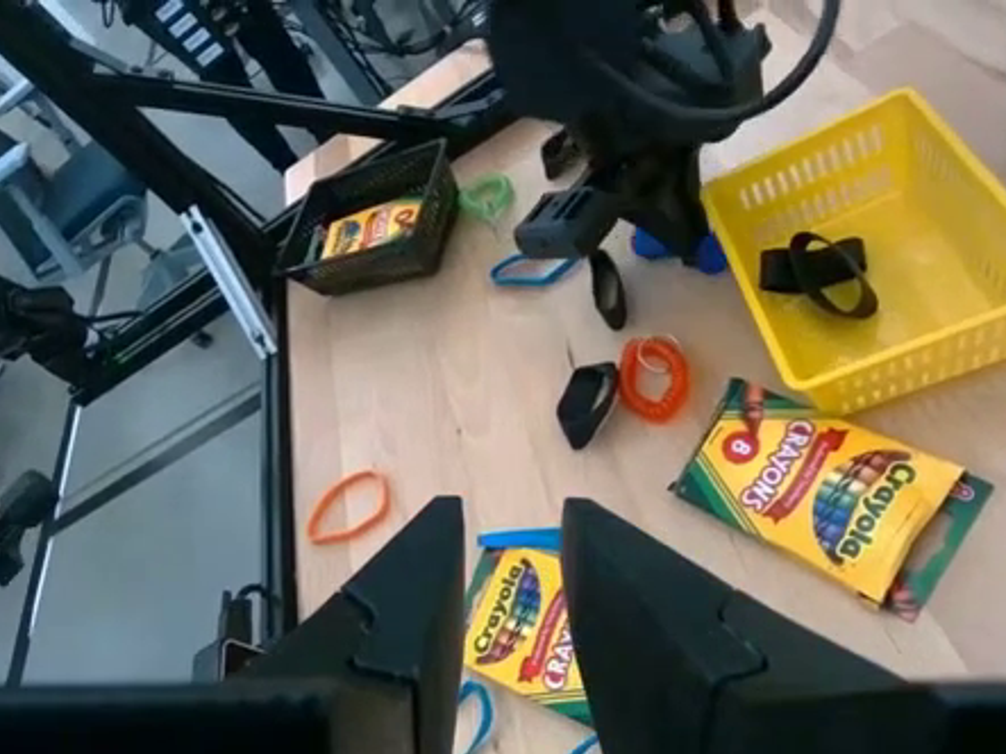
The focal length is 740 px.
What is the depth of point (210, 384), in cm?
235.9
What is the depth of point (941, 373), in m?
0.33
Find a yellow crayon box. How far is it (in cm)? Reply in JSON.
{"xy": [834, 491], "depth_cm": 33.0}
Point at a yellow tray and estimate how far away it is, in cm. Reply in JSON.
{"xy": [879, 180], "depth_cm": 40.6}
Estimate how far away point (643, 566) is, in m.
0.08
